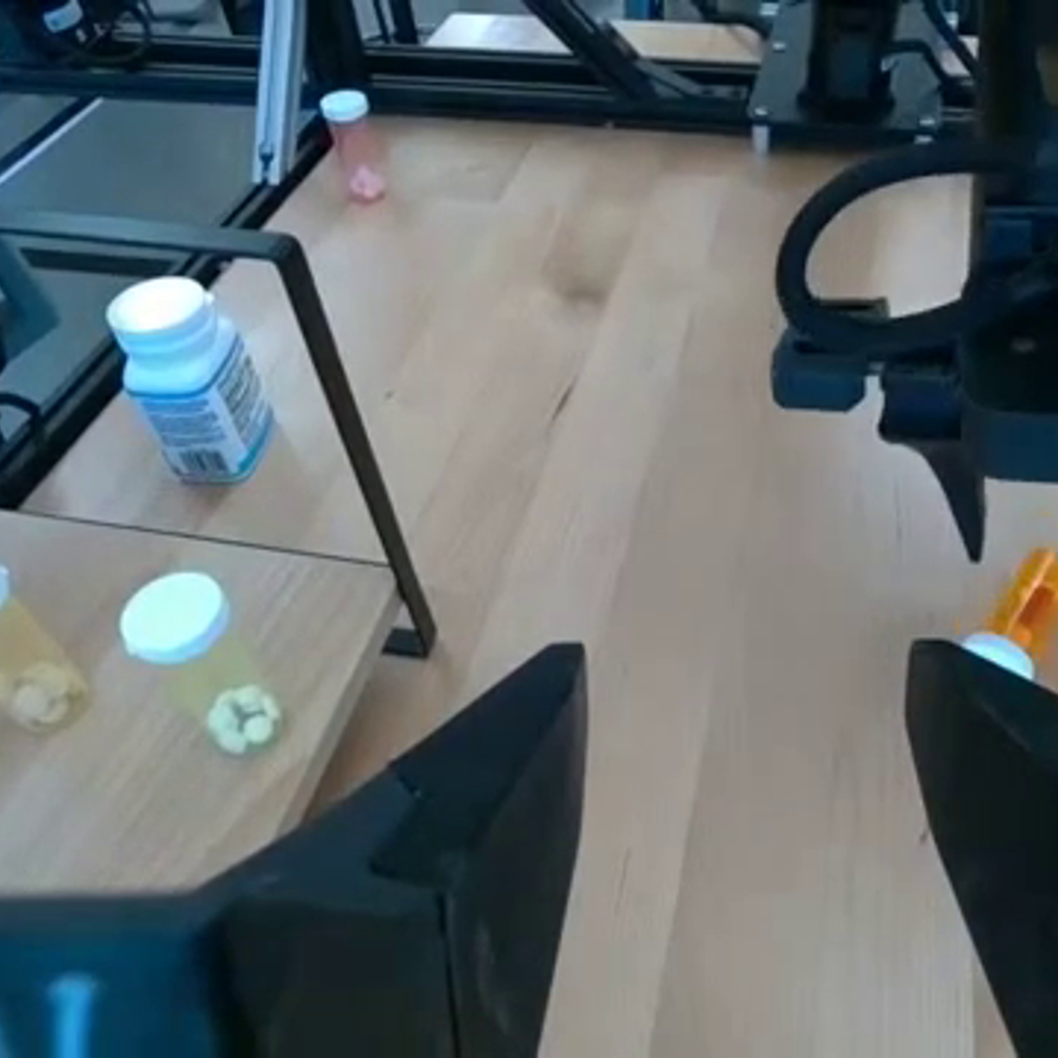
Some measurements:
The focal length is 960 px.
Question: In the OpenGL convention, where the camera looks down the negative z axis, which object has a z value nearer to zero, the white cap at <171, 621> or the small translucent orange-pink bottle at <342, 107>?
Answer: the white cap

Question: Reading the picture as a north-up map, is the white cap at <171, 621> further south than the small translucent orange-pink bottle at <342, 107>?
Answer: yes

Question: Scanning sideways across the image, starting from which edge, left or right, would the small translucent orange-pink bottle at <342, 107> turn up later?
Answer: right

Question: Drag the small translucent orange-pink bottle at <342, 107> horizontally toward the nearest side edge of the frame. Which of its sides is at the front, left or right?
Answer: left

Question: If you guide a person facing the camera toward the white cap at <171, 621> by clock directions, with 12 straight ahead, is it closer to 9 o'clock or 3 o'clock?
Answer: 3 o'clock

